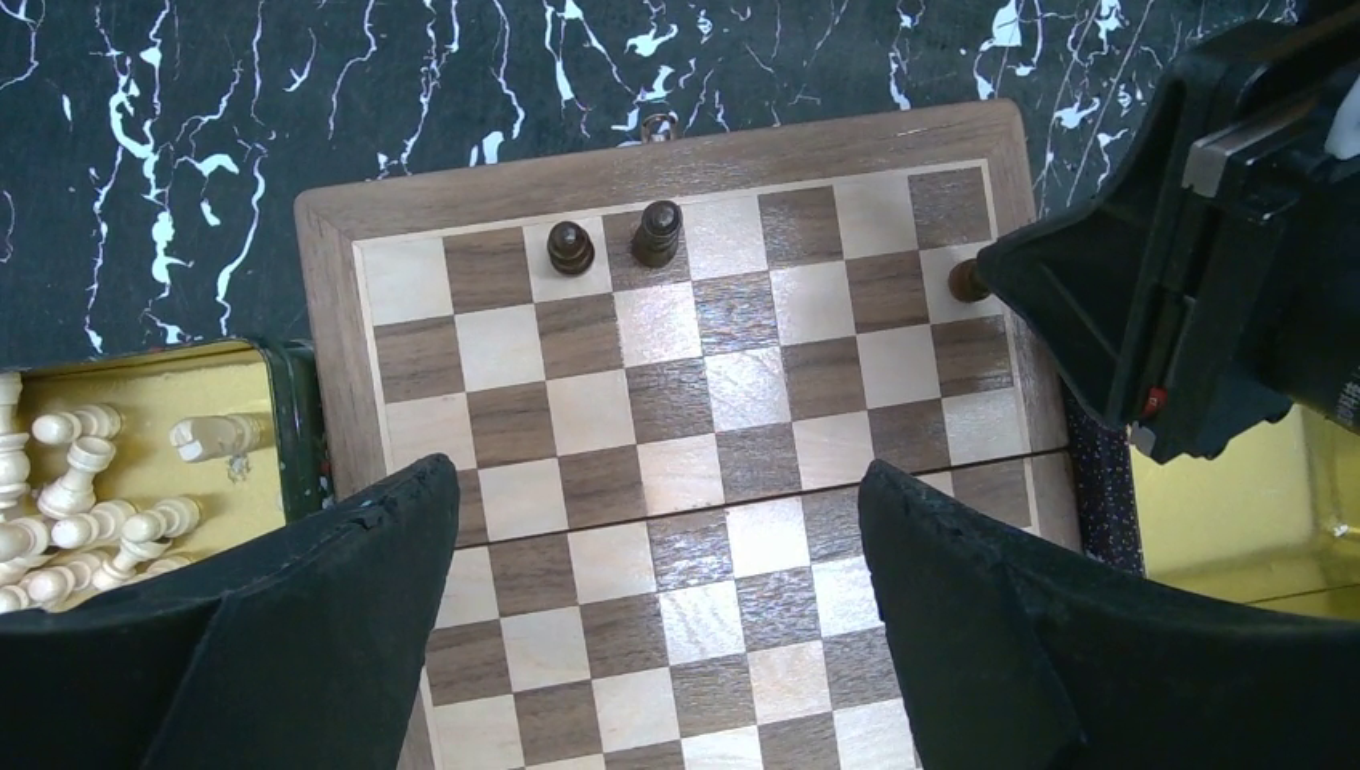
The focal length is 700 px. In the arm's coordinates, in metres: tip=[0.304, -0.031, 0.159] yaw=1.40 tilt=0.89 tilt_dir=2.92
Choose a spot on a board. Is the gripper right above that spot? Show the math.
Board: at (663, 408)
Spot straight below the gripper: (638, 442)
Error right in the picture ~ 0.009 m
Error up in the picture ~ 0.013 m
Picture right, in the arm's axes = (cos(yaw), sin(yaw)) = (cos(1.40), sin(1.40)) = (0.170, 0.985)
Picture up, in the arm's axes = (-sin(yaw), cos(yaw)) = (-0.985, 0.170)
Move = error right * picture right + error up * picture up = 0.009 * (0.170, 0.985) + 0.013 * (-0.985, 0.170) = (-0.011, 0.011) m
New position = tip + move = (0.304, -0.031) + (-0.011, 0.011) = (0.293, -0.020) m
Length of the move = sqrt((-0.011)**2 + 0.011**2) = 0.016 m
Lined up (within 0.02 m)? 0.016 < 0.02, so yes
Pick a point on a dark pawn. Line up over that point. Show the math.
Dark pawn: at (658, 228)
Spot straight below the gripper: (638, 442)
Error right in the picture ~ 0.004 m
Error up in the picture ~ 0.071 m
Picture right, in the arm's axes = (cos(yaw), sin(yaw)) = (cos(1.40), sin(1.40)) = (0.170, 0.985)
Picture up, in the arm's axes = (-sin(yaw), cos(yaw)) = (-0.985, 0.170)
Move = error right * picture right + error up * picture up = 0.004 * (0.170, 0.985) + 0.071 * (-0.985, 0.170) = (-0.069, 0.016) m
New position = tip + move = (0.304, -0.031) + (-0.069, 0.016) = (0.235, -0.015) m
Length of the move = sqrt((-0.069)**2 + 0.016**2) = 0.071 m
Lined up before the move (within 0.02 m)? 0.071 >= 0.02, so no
